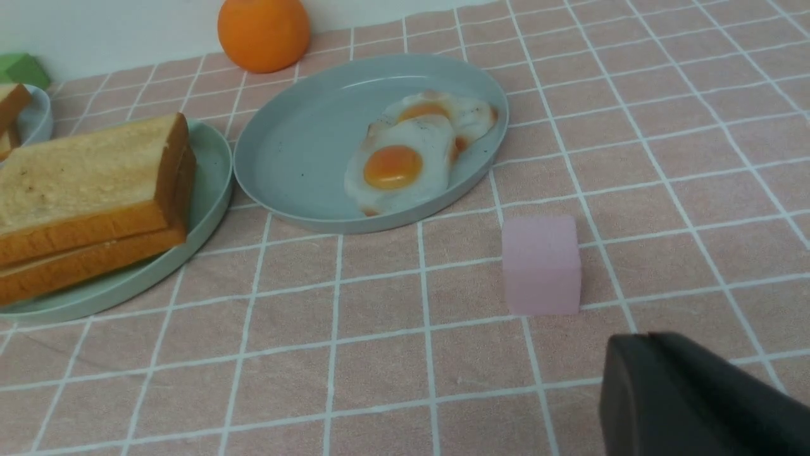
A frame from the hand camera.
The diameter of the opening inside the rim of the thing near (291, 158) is 173 mm.
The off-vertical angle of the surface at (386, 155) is 83 degrees.
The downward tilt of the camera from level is 43 degrees.
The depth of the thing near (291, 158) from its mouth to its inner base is 16 mm.
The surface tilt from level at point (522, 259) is 4 degrees.
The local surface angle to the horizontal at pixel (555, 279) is 86 degrees.
